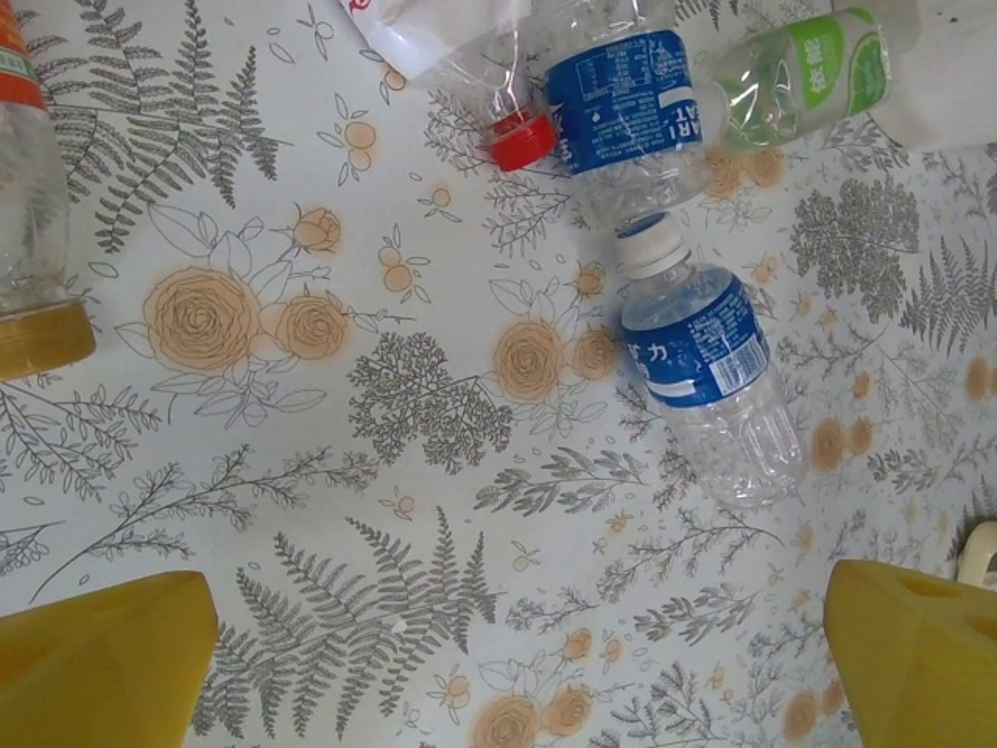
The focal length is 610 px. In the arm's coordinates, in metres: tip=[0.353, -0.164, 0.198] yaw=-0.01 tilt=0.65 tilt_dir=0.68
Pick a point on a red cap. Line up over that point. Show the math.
Red cap: pixel (519, 141)
Spot straight below the gripper: (289, 441)
Gap right in the image ≈ 0.095 m
Gap up in the image ≈ 0.127 m
Image right, in the arm's axes = (cos(yaw), sin(yaw)) = (cos(-0.01), sin(-0.01)) = (1.000, -0.010)
Image up, in the arm's axes = (-sin(yaw), cos(yaw)) = (0.010, 1.000)
Move = gap right × image right + gap up × image up = 0.095 × (1.000, -0.010) + 0.127 × (0.010, 1.000) = (0.096, 0.126) m
Target = tip + move = (0.353, -0.164) + (0.096, 0.126) = (0.449, -0.038) m
Length of the move = √(0.096² + 0.126²) = 0.158 m
Lined up already (within 0.02 m)? 0.158 ≥ 0.02, so no
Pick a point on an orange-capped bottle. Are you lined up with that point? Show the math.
Orange-capped bottle: pixel (31, 234)
Spot straight below the gripper: (289, 441)
Gap right in the image ≈ -0.077 m
Gap up in the image ≈ 0.073 m
Image right, in the arm's axes = (cos(yaw), sin(yaw)) = (cos(-0.01), sin(-0.01)) = (1.000, -0.010)
Image up, in the arm's axes = (-sin(yaw), cos(yaw)) = (0.010, 1.000)
Move = gap right × image right + gap up × image up = -0.077 × (1.000, -0.010) + 0.073 × (0.010, 1.000) = (-0.076, 0.074) m
Target = tip + move = (0.353, -0.164) + (-0.076, 0.074) = (0.277, -0.090) m
Length of the move = √((-0.076)² + 0.074²) = 0.106 m
Lined up (within 0.02 m)? 0.106 ≥ 0.02, so no
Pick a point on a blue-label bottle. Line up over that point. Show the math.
Blue-label bottle: pixel (711, 366)
Spot straight below the gripper: (289, 441)
Gap right in the image ≈ 0.180 m
Gap up in the image ≈ 0.026 m
Image right, in the arm's axes = (cos(yaw), sin(yaw)) = (cos(-0.01), sin(-0.01)) = (1.000, -0.010)
Image up, in the arm's axes = (-sin(yaw), cos(yaw)) = (0.010, 1.000)
Move = gap right × image right + gap up × image up = 0.180 × (1.000, -0.010) + 0.026 × (0.010, 1.000) = (0.180, 0.024) m
Target = tip + move = (0.353, -0.164) + (0.180, 0.024) = (0.533, -0.140) m
Length of the move = √(0.180² + 0.024²) = 0.182 m
Lined up already (within 0.02 m)? 0.182 ≥ 0.02, so no
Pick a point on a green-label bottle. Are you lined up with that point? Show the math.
Green-label bottle: pixel (793, 70)
Spot straight below the gripper: (289, 441)
Gap right in the image ≈ 0.236 m
Gap up in the image ≈ 0.172 m
Image right, in the arm's axes = (cos(yaw), sin(yaw)) = (cos(-0.01), sin(-0.01)) = (1.000, -0.010)
Image up, in the arm's axes = (-sin(yaw), cos(yaw)) = (0.010, 1.000)
Move = gap right × image right + gap up × image up = 0.236 × (1.000, -0.010) + 0.172 × (0.010, 1.000) = (0.238, 0.170) m
Target = tip + move = (0.353, -0.164) + (0.238, 0.170) = (0.591, 0.006) m
Length of the move = √(0.238² + 0.170²) = 0.292 m
Lined up (within 0.02 m)? 0.292 ≥ 0.02, so no
